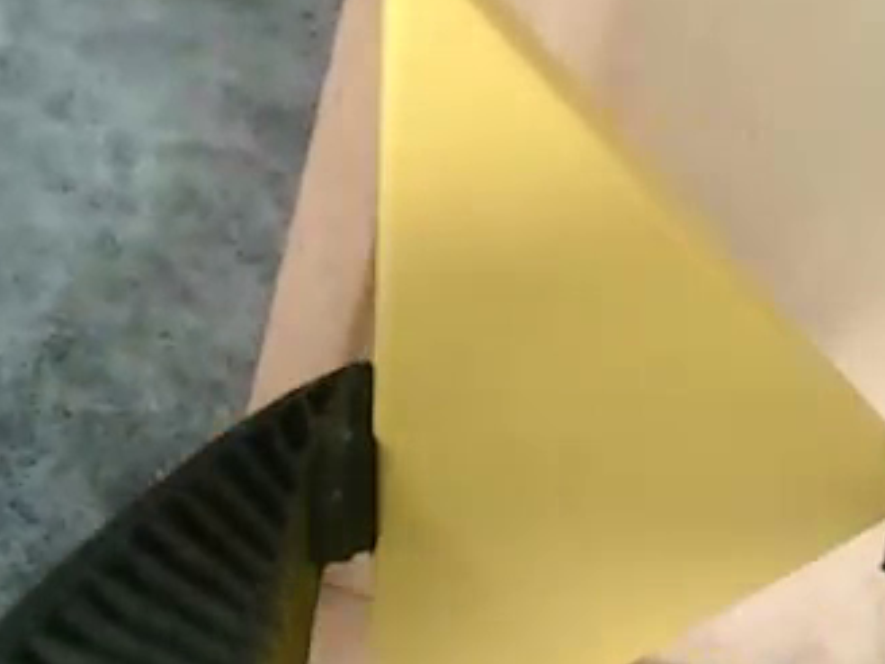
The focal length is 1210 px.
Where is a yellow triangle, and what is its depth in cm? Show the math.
Position in the image: (619, 446)
Edges: (375, 356), (826, 364)
Size in the image = sqrt((826 - 375)^2 + (364 - 356)^2) = 451 px
True size: about 4.1 cm
Depth = focal length * true size / size in the image = 1210 * 4.1 / 451 = 11.0 cm
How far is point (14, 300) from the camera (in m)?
0.16
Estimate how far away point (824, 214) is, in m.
0.14
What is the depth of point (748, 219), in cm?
14.4
